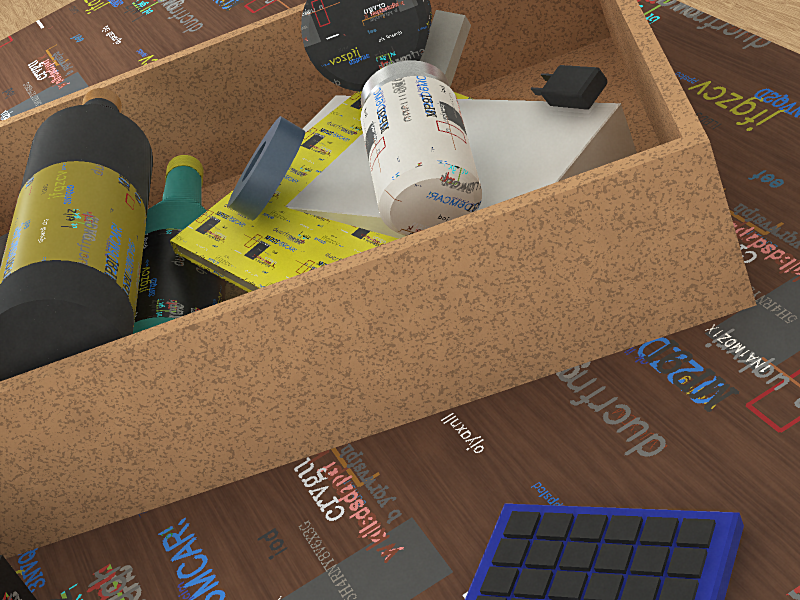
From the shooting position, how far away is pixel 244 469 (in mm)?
894

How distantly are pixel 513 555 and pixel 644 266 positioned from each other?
0.636ft

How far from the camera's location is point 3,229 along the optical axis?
48.46 inches

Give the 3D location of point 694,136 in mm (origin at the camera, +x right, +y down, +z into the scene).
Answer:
(163, -90, 791)

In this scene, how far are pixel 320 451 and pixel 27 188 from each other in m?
0.270

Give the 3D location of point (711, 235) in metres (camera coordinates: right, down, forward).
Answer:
(0.178, -0.037, 0.819)

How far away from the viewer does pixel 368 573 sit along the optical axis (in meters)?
0.793

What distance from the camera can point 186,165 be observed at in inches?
45.25

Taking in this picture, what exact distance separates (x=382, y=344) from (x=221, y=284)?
20.8cm

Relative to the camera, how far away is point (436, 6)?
114.2cm

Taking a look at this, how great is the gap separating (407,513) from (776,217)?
306 millimetres

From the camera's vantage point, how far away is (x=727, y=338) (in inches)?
32.90

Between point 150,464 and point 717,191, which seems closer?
point 717,191

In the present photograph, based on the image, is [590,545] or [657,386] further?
[657,386]

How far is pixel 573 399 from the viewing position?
84.3cm

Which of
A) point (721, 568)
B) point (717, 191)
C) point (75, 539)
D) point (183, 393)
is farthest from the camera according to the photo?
point (75, 539)

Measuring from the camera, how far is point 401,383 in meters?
0.864
